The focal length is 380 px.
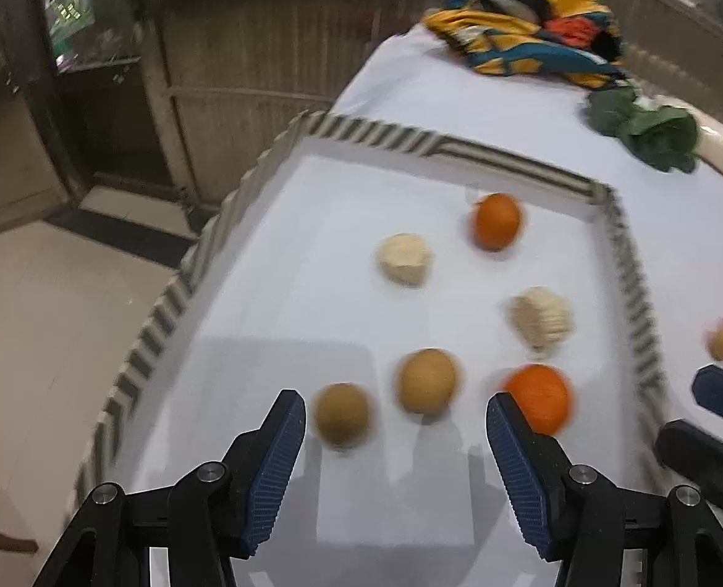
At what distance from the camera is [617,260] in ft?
0.637

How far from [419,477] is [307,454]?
0.156 feet

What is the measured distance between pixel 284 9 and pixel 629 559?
898 mm

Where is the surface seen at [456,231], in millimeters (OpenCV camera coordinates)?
(58, -38, 225)

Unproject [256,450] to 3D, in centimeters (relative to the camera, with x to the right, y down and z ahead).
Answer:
(-2.7, 3.9, 8.7)

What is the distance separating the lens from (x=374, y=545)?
0.412ft

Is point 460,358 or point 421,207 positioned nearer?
point 460,358

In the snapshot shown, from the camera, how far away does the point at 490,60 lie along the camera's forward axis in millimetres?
374

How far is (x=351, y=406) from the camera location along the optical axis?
0.458 feet

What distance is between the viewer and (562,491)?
0.217 feet

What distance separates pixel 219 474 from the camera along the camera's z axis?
7.5 centimetres

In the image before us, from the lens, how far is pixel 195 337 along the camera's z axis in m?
0.174

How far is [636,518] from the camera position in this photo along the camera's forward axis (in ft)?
0.179

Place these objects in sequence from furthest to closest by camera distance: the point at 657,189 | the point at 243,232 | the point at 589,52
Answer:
1. the point at 589,52
2. the point at 657,189
3. the point at 243,232

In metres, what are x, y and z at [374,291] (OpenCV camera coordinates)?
(0.007, -0.001, 0.197)

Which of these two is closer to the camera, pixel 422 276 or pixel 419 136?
pixel 422 276

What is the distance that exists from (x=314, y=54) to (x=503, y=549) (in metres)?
0.830

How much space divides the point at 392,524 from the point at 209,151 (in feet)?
3.574

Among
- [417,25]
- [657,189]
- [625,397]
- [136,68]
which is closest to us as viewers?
[625,397]

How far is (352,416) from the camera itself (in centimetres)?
13.9

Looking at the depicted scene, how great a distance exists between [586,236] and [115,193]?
70.30 inches

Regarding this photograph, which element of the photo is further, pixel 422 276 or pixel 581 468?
pixel 422 276

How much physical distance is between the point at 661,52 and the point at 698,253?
479mm
